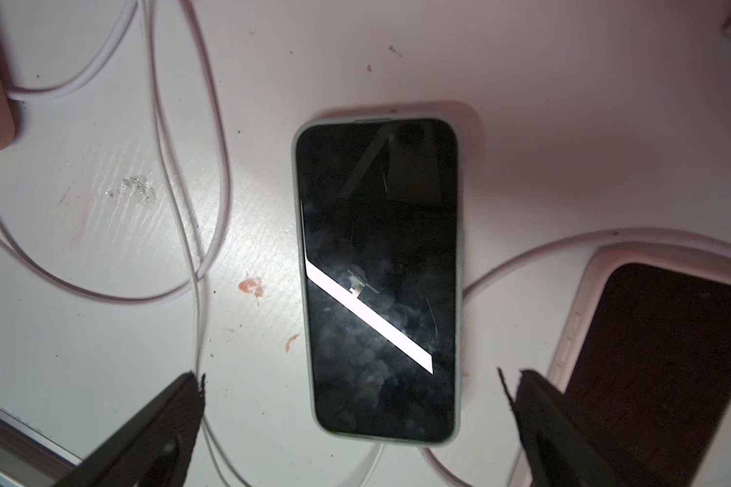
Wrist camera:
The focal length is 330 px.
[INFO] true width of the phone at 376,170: 2.8 inches
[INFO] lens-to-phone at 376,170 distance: 5.5 inches
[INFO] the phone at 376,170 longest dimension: 5.7 inches
